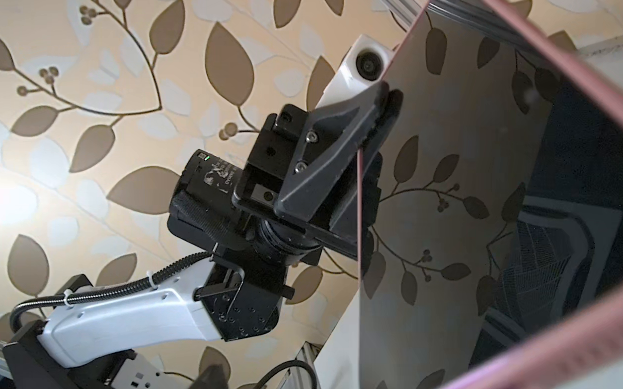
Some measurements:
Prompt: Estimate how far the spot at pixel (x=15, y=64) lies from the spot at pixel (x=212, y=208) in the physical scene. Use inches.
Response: about 24.4in

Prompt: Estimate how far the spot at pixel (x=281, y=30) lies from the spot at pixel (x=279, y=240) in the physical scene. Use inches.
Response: about 22.1in

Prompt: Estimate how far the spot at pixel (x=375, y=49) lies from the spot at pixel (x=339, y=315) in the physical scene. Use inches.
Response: about 25.7in

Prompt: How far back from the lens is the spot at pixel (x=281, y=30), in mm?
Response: about 706mm

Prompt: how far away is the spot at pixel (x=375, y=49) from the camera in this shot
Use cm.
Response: about 25.2cm

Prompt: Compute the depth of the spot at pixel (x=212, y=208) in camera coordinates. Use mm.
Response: about 287mm

